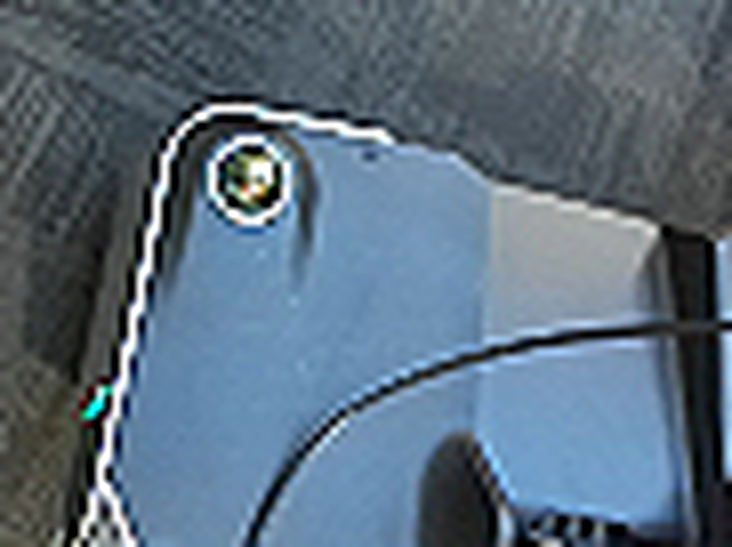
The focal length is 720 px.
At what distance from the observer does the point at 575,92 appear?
88.6 cm

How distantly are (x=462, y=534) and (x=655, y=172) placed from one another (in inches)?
24.37

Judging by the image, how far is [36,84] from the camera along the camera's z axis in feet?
2.160

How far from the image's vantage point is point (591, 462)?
0.487 m

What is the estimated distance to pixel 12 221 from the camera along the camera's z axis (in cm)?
63.6

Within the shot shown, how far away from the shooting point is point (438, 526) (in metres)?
0.436

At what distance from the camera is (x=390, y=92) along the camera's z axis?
2.615 feet

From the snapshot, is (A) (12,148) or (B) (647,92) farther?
(B) (647,92)

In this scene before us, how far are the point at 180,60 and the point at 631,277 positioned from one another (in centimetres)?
46.8

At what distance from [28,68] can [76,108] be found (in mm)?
59

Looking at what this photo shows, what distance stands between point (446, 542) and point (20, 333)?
16.68 inches

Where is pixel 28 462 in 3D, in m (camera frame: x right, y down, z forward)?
(-0.306, 0.172, 0.615)

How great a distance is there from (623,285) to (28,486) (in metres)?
0.519

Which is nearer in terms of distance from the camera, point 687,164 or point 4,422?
point 4,422

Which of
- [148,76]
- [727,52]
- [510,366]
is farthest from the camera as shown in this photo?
[727,52]

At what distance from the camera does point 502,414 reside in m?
0.466

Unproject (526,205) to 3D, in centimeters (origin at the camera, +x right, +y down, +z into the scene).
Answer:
(10.5, -4.5, 50.0)

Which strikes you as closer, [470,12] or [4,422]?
[4,422]

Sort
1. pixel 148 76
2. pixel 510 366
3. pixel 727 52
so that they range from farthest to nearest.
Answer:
1. pixel 727 52
2. pixel 148 76
3. pixel 510 366

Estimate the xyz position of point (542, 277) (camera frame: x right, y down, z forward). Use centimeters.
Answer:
(11.4, 0.3, 49.4)

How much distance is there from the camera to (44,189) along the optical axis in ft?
2.132

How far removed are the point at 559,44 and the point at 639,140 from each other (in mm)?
150

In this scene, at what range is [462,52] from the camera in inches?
32.92
